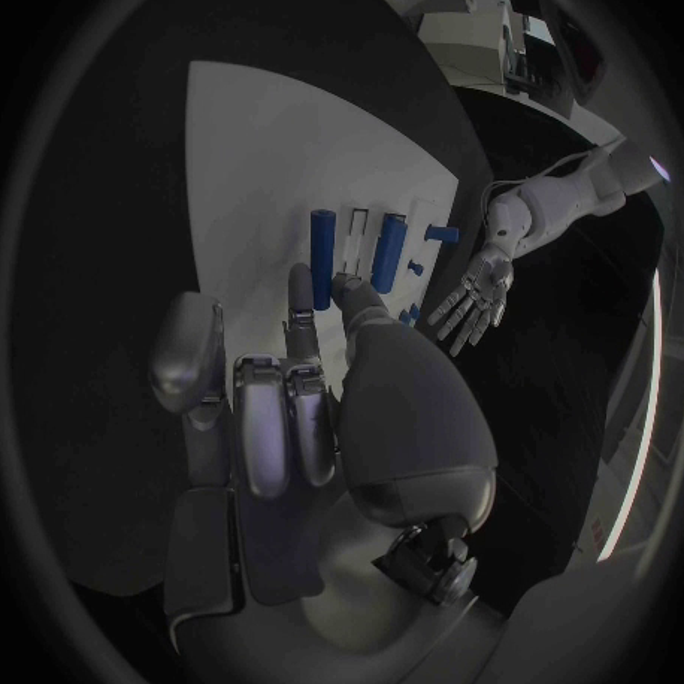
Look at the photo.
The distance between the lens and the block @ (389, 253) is 18.3 centimeters.
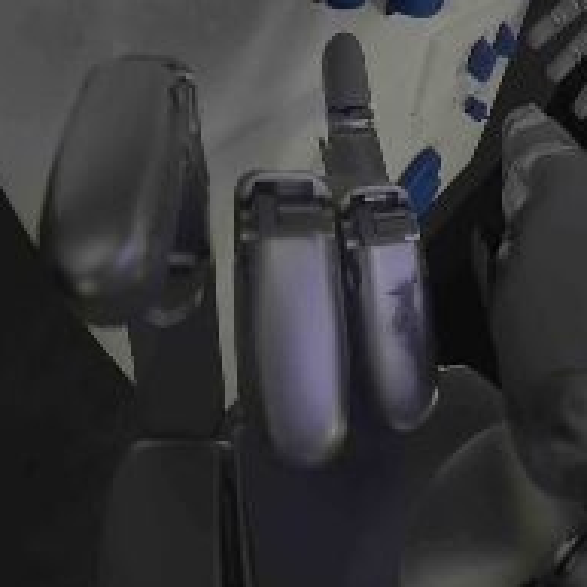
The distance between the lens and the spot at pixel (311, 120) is 21.2 centimeters.
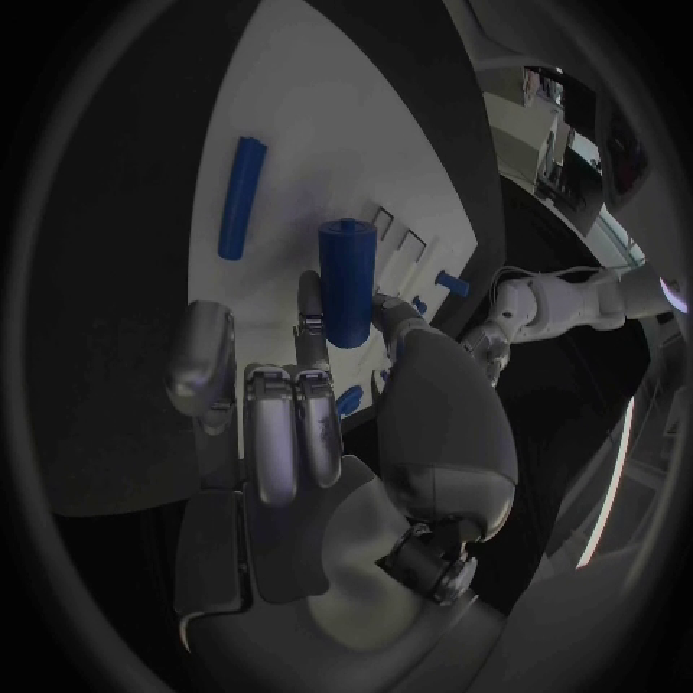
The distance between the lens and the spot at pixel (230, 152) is 6.9 centimeters.
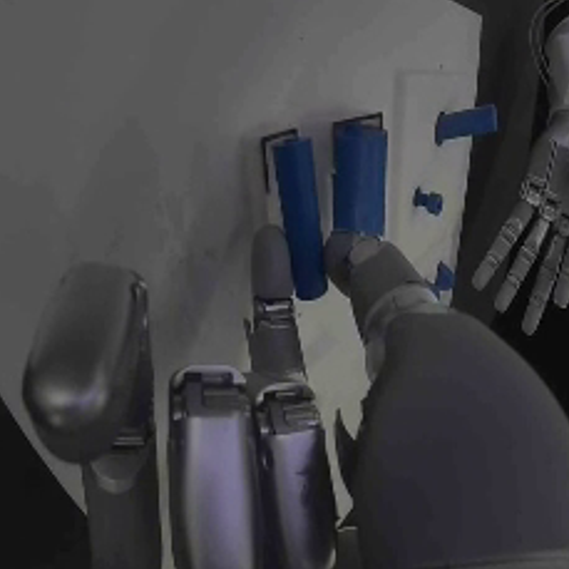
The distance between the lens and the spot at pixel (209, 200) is 13.8 centimeters.
